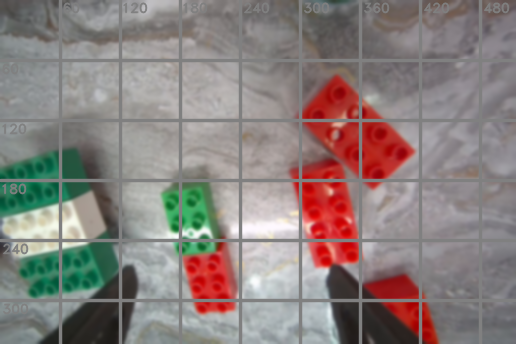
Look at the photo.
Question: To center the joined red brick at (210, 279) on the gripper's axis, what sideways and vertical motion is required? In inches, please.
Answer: 0.6 inches to the left and 2.5 inches down

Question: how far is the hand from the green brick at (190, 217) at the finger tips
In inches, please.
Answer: 2.6 inches

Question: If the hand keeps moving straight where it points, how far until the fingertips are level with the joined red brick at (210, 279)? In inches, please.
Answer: 1.7 inches

